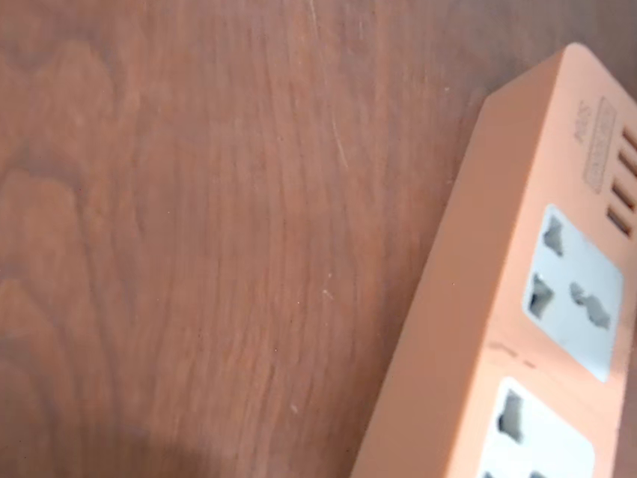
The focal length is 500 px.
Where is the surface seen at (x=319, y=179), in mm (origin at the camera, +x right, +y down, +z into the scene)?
(-1, -14, 138)

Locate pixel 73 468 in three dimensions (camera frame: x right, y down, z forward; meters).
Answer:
(-0.047, 0.041, 0.088)

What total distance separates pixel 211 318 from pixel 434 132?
95mm

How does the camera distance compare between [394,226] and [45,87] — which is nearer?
[45,87]

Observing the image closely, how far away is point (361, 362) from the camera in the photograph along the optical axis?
0.425ft

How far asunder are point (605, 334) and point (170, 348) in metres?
0.111

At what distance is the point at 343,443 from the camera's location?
4.74 inches

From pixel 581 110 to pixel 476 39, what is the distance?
0.162 feet

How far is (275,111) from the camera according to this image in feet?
0.445

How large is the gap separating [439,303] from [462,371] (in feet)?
0.078

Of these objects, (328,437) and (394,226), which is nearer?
(328,437)

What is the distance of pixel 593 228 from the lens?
14.7cm

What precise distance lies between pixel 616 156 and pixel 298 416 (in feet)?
0.393

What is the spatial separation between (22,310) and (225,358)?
43mm

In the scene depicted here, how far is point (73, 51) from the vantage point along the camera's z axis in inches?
4.33

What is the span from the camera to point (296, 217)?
13.0 centimetres

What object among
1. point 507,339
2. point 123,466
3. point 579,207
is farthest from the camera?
point 579,207

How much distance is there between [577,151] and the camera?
0.153 metres

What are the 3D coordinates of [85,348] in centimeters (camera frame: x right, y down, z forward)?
(-4.7, 2.1, 9.5)

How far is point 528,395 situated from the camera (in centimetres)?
11.6

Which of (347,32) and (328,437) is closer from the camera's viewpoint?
(328,437)

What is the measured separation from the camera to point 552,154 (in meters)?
0.146

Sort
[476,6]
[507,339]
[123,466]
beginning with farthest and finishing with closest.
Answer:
1. [476,6]
2. [507,339]
3. [123,466]
